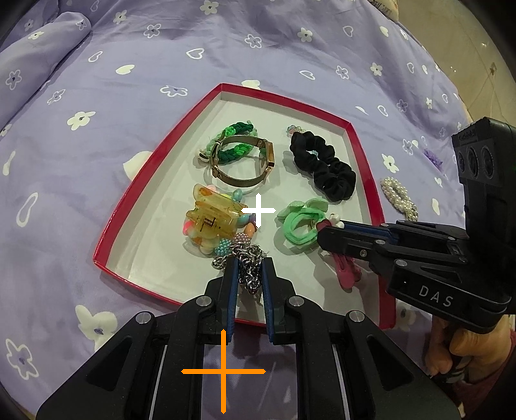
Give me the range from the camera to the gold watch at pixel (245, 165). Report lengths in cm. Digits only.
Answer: 19.6
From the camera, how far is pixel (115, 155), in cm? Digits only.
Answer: 16.2
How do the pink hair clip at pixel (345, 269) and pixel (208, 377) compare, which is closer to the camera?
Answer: pixel (208, 377)
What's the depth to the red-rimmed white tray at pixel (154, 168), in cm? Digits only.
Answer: 15.3
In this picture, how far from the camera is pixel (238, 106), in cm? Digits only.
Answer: 26.3
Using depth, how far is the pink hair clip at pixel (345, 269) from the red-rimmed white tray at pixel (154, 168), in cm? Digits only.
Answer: 17.7
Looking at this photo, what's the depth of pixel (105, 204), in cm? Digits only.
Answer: 13.4
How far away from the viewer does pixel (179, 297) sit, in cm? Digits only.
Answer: 11.7
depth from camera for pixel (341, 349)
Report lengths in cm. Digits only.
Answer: 5.9
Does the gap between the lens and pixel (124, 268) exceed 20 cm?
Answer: No
